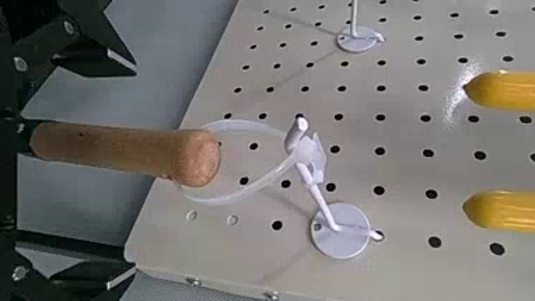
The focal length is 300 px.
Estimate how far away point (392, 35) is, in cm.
25.5
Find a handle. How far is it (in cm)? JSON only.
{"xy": [531, 213], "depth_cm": 8.1}
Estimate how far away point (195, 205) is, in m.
0.202
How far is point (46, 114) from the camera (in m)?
0.347
